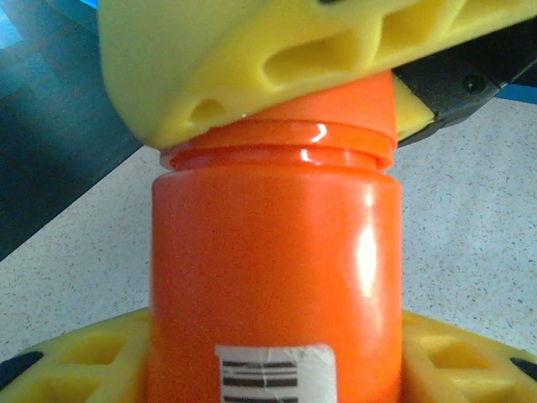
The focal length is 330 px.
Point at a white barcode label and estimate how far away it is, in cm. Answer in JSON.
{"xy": [267, 374], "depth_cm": 5.0}
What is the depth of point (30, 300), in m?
0.381
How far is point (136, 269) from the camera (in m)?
0.390
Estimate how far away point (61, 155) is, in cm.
45.2
